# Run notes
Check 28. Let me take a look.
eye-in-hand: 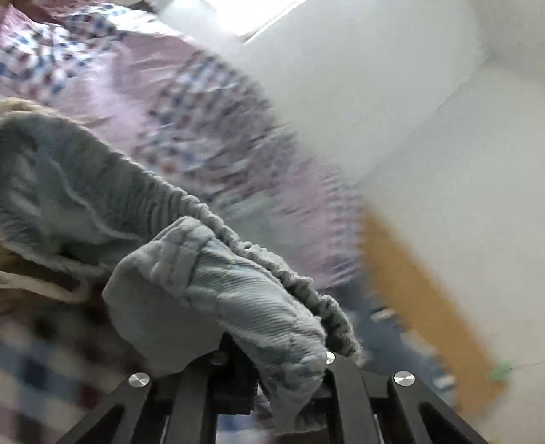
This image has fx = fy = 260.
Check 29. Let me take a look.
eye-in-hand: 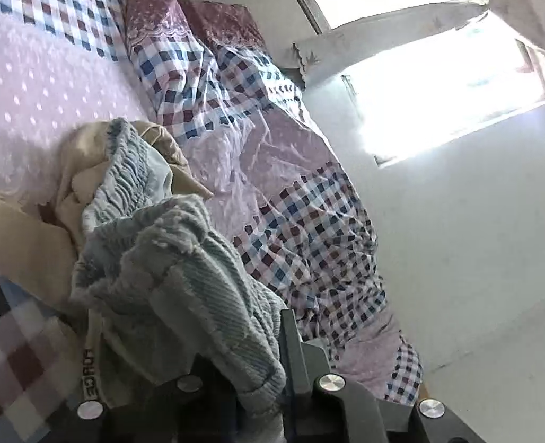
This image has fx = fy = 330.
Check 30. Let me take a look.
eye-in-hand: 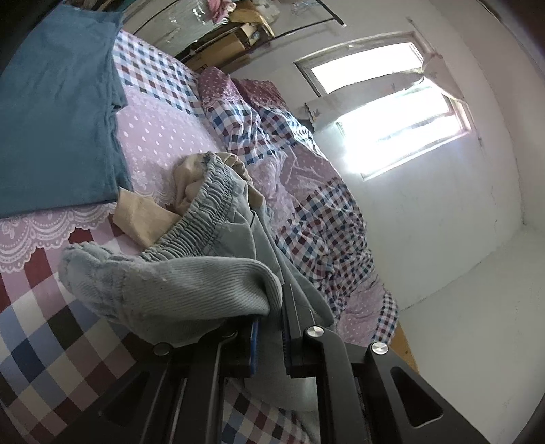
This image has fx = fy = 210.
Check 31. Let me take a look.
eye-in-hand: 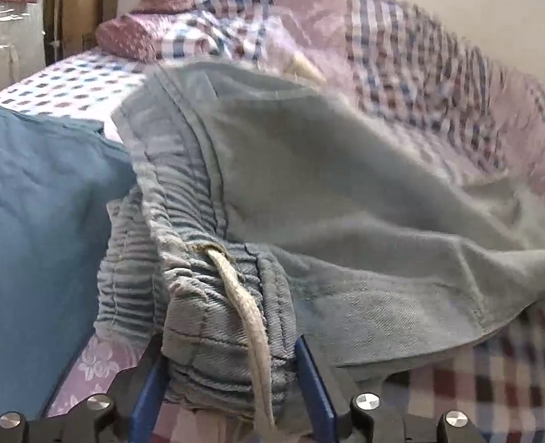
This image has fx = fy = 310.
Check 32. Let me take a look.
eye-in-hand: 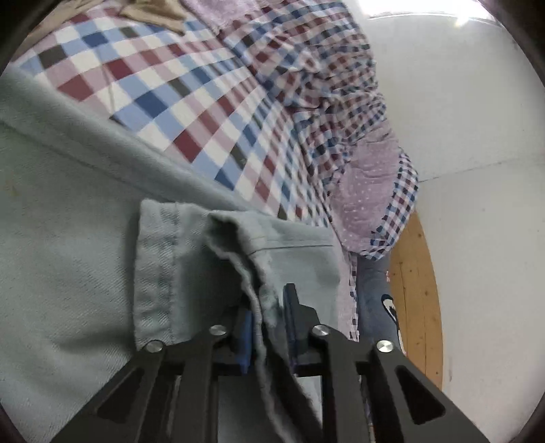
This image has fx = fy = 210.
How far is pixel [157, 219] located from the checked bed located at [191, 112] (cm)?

~13.0 cm

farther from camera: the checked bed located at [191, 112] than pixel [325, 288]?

no

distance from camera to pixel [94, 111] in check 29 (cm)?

~38.7 cm

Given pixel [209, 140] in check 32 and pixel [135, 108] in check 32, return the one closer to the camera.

pixel [135, 108] in check 32

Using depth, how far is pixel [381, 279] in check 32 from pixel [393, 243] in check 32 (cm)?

~19.3 cm

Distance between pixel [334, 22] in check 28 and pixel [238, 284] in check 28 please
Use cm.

~126.5 cm

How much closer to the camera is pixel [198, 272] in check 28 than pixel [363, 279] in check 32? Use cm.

71.4 cm

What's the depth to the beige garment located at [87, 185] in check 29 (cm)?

~27.5 cm

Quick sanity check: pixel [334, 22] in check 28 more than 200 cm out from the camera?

no

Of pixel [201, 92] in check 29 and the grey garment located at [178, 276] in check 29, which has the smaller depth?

the grey garment located at [178, 276] in check 29

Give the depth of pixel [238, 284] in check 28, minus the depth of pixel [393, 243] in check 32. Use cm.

-61.7 cm

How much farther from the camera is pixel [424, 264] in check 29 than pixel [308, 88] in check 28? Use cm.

38.4 cm

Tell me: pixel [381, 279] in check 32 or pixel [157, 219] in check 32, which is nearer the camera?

pixel [157, 219] in check 32

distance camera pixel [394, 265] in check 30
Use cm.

~140.9 cm

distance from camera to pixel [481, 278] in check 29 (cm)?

~143.6 cm

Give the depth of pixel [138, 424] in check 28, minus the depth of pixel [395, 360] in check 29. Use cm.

-97.4 cm

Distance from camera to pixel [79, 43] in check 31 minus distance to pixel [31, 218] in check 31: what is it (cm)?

~79.7 cm

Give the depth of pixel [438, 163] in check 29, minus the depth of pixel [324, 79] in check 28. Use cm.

28.4 cm

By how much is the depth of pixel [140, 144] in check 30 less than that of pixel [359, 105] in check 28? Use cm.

91.9 cm

